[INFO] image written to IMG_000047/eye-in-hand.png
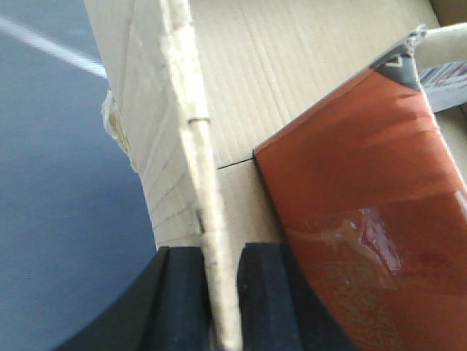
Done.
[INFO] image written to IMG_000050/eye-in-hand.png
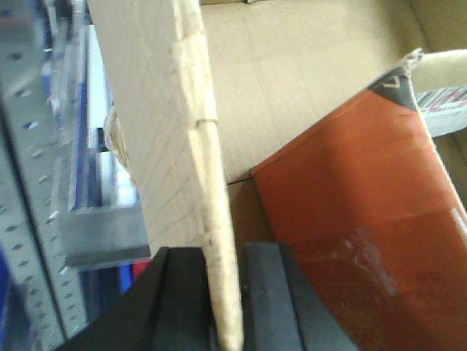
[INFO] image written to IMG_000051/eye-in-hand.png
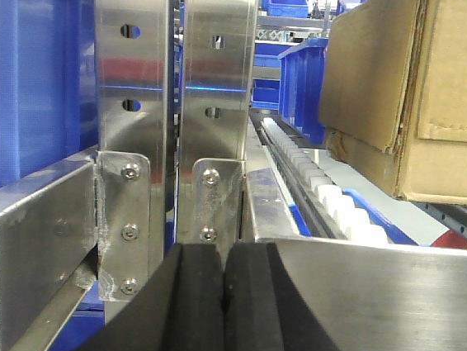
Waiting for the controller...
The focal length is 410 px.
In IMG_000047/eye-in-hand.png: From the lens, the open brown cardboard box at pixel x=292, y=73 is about 313 mm away.
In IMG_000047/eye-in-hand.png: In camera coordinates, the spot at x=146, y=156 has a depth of 152 mm.
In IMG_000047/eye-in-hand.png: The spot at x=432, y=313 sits 175 mm from the camera.
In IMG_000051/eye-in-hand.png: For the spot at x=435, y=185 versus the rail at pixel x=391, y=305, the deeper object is the spot at x=435, y=185.
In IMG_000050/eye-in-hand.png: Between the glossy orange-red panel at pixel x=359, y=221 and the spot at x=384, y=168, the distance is 32 mm.
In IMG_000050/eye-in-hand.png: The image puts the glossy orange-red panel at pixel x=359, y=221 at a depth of 201 mm.
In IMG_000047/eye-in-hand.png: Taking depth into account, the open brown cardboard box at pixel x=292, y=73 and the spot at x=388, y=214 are 170 mm apart.
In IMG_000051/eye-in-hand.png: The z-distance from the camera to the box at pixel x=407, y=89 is 328 mm.
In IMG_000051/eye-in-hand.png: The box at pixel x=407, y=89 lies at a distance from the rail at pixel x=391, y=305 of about 222 mm.
